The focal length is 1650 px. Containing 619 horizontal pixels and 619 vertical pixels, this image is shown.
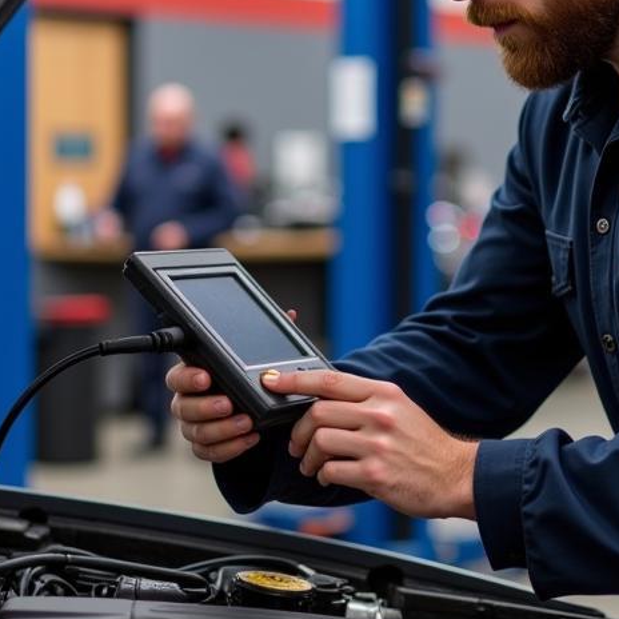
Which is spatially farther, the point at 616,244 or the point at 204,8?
the point at 204,8

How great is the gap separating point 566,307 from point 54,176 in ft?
27.6

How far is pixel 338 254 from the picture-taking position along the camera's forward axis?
4760 millimetres

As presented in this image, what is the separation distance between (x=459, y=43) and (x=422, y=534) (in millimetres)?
7762

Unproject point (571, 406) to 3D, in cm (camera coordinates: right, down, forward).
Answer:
(146, 54, 916)

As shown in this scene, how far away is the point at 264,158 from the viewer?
10984 mm

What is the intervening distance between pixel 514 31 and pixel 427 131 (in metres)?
3.12

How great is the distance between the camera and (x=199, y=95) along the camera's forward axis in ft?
34.6

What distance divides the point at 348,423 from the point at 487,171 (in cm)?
1127

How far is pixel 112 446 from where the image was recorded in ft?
25.7

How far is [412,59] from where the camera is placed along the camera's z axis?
4.64 meters

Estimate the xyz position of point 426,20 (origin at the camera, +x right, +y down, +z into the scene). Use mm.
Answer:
(333, -825, 4678)

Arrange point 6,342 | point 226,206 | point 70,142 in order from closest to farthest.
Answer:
point 6,342 < point 226,206 < point 70,142

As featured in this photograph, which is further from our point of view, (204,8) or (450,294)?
(204,8)

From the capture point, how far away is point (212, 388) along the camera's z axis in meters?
1.55

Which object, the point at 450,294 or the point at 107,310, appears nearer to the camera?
the point at 450,294

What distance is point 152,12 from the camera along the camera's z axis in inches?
398

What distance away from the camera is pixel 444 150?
36.7ft

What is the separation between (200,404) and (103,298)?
702 cm

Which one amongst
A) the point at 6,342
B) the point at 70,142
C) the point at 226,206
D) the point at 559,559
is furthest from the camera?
the point at 70,142

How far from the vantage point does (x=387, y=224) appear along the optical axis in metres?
4.70

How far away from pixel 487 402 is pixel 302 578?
0.35 m

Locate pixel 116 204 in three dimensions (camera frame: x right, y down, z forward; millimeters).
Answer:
(-911, -496, 7841)
